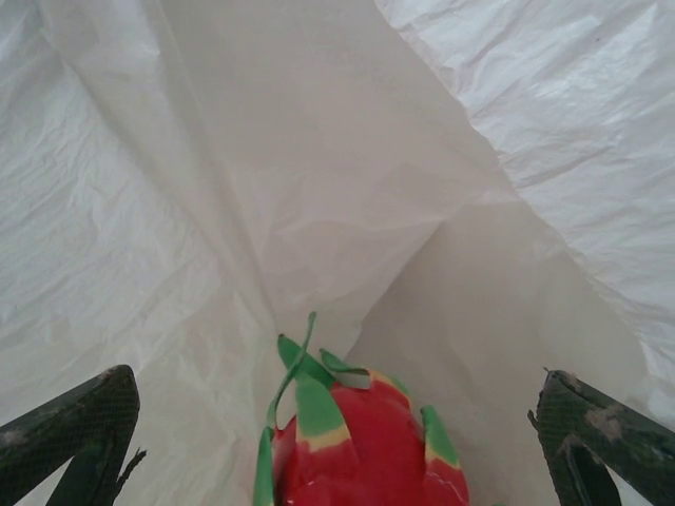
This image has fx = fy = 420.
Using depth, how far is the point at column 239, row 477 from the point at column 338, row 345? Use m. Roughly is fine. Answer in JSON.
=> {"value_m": 0.11}
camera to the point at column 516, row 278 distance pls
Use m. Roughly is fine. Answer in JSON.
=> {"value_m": 0.30}
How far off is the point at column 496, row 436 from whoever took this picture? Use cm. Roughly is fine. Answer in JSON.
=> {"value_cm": 24}
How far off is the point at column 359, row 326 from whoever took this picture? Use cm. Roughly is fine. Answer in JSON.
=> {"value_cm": 33}
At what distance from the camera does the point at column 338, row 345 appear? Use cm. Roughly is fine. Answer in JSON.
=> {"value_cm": 33}
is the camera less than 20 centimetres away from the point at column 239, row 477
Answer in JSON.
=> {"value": false}
